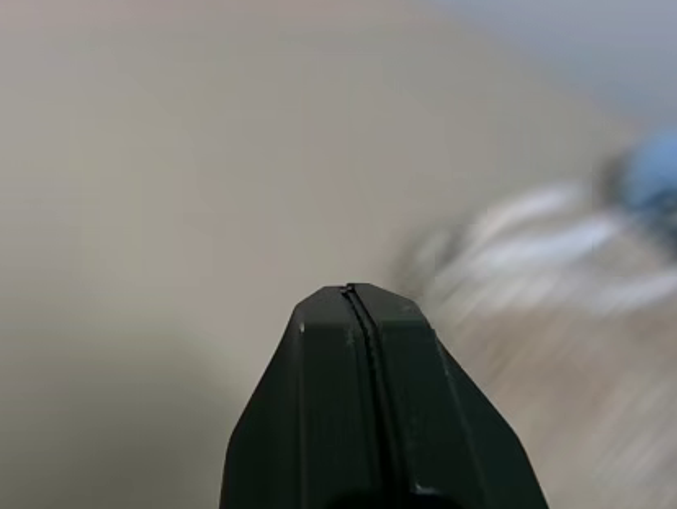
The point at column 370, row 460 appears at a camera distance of 2.4 inches.
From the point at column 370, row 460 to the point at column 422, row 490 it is 0.2 inches.
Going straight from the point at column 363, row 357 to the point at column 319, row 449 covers 0.6 inches.
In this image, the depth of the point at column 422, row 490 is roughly 2.3 inches.
